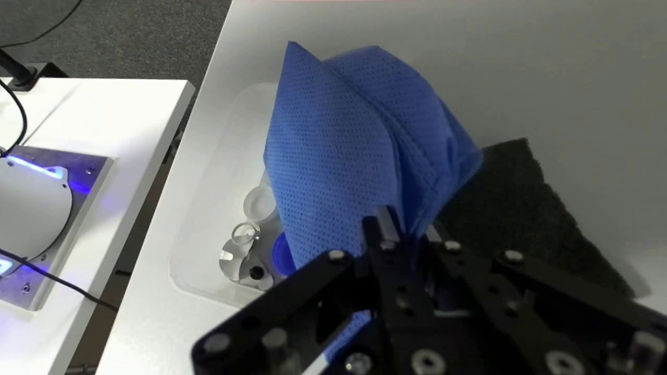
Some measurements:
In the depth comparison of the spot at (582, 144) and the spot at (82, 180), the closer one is the spot at (582, 144).
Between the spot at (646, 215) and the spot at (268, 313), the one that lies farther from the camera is the spot at (646, 215).
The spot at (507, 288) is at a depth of 10 centimeters.
